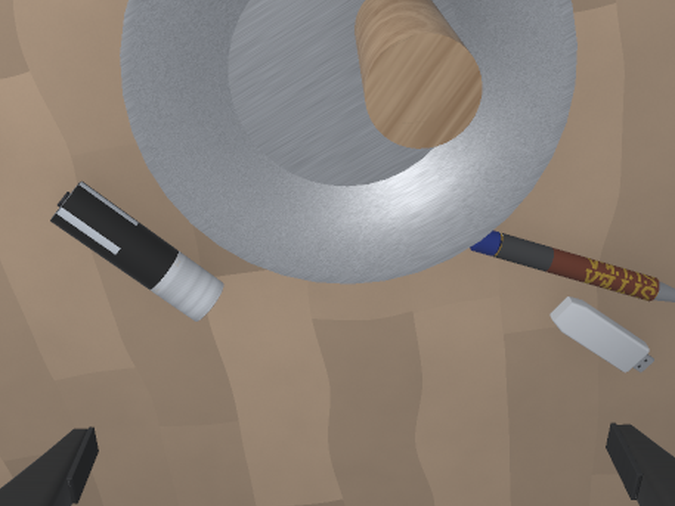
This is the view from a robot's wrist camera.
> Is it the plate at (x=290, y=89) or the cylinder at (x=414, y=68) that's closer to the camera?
Should be the cylinder.
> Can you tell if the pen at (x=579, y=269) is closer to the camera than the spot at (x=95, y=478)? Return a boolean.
True
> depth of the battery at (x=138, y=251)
It's about 264 mm away.
